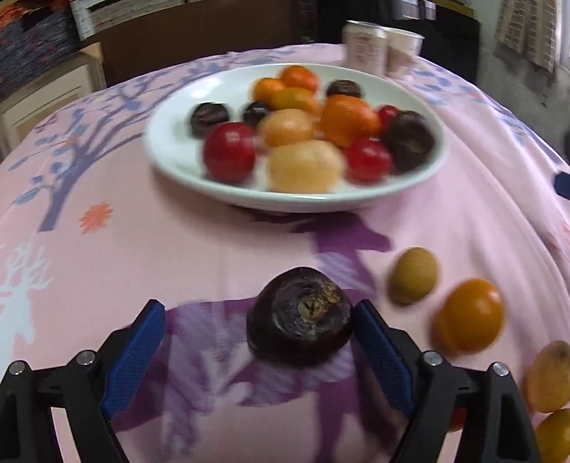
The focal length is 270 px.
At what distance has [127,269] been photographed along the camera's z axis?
0.466 feet

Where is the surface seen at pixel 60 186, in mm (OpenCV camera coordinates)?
(-226, -47, 200)

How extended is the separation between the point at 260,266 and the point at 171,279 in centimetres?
5.1

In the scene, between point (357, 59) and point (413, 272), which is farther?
point (357, 59)

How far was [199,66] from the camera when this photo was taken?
1.277 feet

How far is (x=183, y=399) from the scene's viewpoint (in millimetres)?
98

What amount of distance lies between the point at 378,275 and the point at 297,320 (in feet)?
0.21

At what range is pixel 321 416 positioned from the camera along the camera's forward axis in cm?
9.5

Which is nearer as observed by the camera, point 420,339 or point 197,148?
point 420,339

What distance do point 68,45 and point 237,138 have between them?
1.25 meters

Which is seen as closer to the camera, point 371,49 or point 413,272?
point 413,272

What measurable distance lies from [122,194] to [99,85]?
96.4 centimetres

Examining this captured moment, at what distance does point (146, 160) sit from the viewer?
0.697ft

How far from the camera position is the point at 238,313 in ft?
0.42

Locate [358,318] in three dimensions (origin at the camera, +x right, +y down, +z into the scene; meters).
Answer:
(0.032, 0.037, 0.109)

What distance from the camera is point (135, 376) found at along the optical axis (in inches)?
2.87

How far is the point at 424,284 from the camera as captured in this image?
117 millimetres

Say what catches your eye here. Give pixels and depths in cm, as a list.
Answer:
- dark wrinkled fruit (300, 321): 9.7 cm
- white plate (175, 142): 20.1 cm
